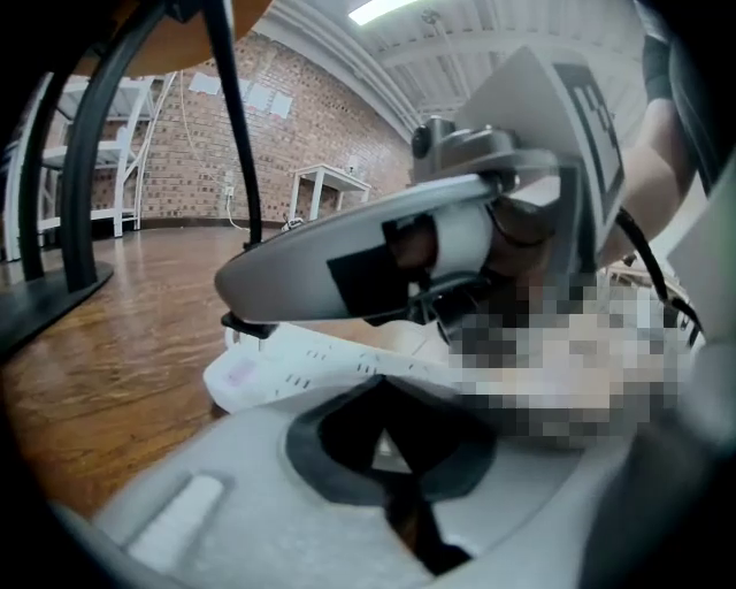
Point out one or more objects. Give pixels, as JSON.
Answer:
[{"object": "strip", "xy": [288, 366]}]

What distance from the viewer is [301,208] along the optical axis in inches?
72.63

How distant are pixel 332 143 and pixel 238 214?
4.712 feet

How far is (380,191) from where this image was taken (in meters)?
2.775

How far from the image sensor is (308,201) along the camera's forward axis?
6.171ft

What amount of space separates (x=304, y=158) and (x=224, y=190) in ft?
3.060

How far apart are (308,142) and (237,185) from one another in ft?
3.098

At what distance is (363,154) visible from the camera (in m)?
2.172

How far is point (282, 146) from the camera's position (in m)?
1.345

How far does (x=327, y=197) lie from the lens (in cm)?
203.9

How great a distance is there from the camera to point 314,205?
1471 mm

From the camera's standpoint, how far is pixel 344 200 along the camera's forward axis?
2.309m

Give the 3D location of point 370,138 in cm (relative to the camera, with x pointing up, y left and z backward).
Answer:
(235.9, 2.2, -211.9)

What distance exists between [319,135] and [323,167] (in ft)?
2.535

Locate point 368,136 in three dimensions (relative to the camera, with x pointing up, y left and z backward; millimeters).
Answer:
(2356, 56, -2069)
